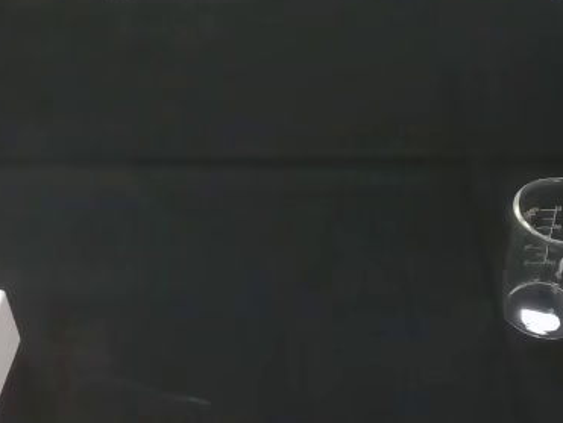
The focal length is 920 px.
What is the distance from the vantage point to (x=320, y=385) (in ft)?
2.139

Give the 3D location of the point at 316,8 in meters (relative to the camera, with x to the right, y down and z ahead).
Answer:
(0.040, -0.231, 1.048)

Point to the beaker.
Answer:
(556, 260)

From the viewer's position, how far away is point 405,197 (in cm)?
79.9

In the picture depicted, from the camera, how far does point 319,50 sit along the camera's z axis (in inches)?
38.58

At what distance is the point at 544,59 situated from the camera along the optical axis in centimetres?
95.7

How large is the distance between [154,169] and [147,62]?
17.7cm

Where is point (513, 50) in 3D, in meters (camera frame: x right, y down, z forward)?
(0.246, -0.171, 0.971)

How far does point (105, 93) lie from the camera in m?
0.930

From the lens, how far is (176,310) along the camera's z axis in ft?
2.331

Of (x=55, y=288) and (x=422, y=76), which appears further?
(x=422, y=76)

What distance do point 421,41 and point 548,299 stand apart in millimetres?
421

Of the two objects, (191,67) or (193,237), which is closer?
(193,237)

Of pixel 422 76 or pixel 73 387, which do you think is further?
pixel 422 76

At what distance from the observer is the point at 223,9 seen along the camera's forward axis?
1050 mm

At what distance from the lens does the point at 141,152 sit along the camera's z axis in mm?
857

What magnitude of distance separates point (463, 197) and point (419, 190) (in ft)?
0.127

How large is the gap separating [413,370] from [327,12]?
51.1 centimetres
